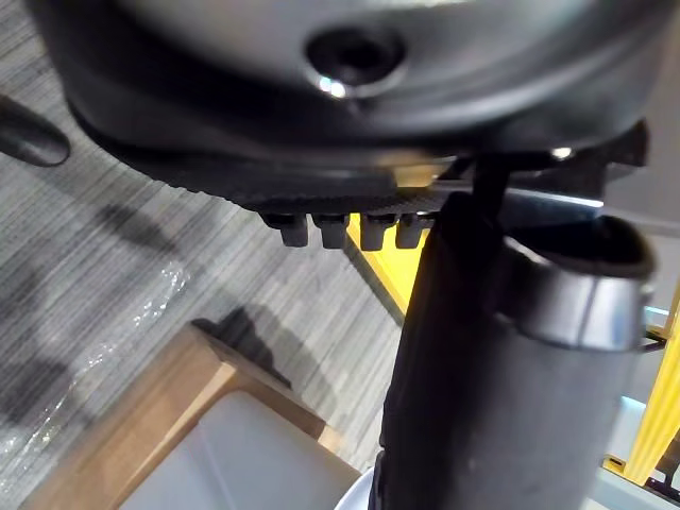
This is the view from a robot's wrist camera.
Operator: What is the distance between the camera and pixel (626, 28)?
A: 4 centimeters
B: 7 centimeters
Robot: A
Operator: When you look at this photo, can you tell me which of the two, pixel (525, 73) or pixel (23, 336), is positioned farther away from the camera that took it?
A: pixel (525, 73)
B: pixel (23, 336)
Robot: B
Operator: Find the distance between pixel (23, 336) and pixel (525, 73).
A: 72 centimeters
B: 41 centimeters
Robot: A
